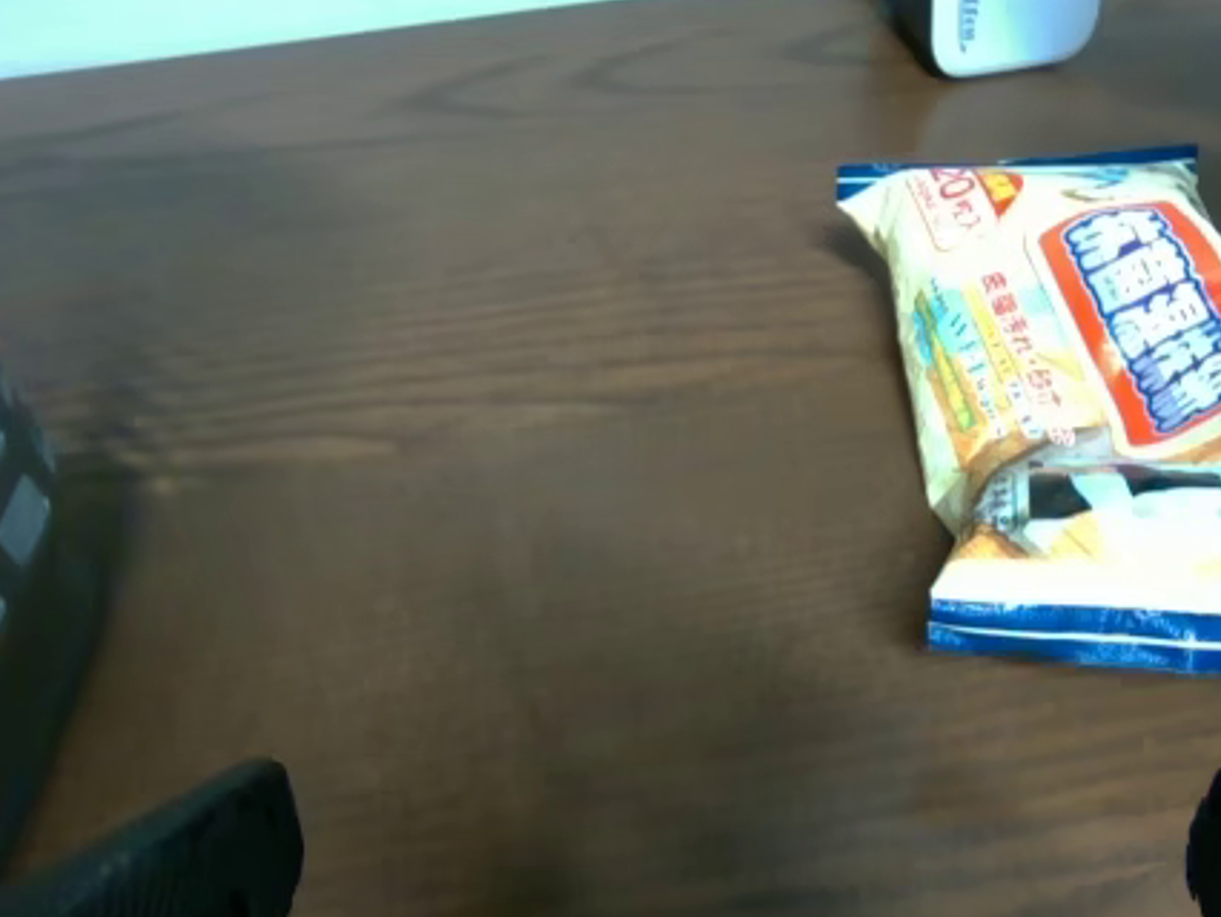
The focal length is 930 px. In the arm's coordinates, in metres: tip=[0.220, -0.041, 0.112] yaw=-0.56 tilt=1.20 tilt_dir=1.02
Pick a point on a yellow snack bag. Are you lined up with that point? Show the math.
Yellow snack bag: pixel (1199, 528)
Where the gripper would land, going straight down: below the picture
Offset right in the picture ≈ 0.102 m
Offset up in the picture ≈ 0.095 m
Picture right, in the arm's axes = (cos(yaw), sin(yaw)) = (cos(-0.56), sin(-0.56)) = (0.847, -0.531)
Picture up, in the arm's axes = (-sin(yaw), cos(yaw)) = (0.531, 0.847)
Move = offset right × picture right + offset up × picture up = 0.102 × (0.847, -0.531) + 0.095 × (0.531, 0.847) = (0.137, 0.026) m
Goal = tip + move = (0.220, -0.041) + (0.137, 0.026) = (0.357, -0.015) m
Length of the move = √(0.137² + 0.026²) = 0.139 m
Lined up (within 0.02 m)? 0.139 ≥ 0.02, so no
